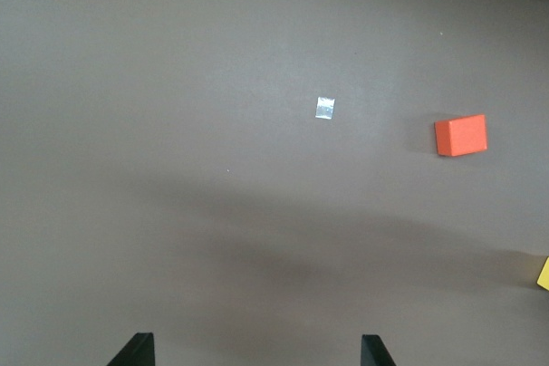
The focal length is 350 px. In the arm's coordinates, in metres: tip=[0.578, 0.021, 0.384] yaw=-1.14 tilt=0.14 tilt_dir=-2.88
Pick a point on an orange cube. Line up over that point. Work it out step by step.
Orange cube: pixel (462, 135)
Spot straight below the gripper: (280, 192)
Error right in the picture ≈ 0.253 m
Error up in the picture ≈ 0.084 m
Picture right, in the arm's axes = (cos(yaw), sin(yaw)) = (cos(-1.14), sin(-1.14)) = (0.418, -0.909)
Picture up, in the arm's axes = (-sin(yaw), cos(yaw)) = (0.909, 0.418)
Move = error right × picture right + error up × picture up = 0.253 × (0.418, -0.909) + 0.084 × (0.909, 0.418) = (0.182, -0.195) m
Goal = tip + move = (0.578, 0.021) + (0.182, -0.195) = (0.760, -0.174) m
Distance to move = √(0.182² + (-0.195)²) = 0.267 m
Lined up to begin with (within 0.02 m)? 0.267 ≥ 0.02, so no
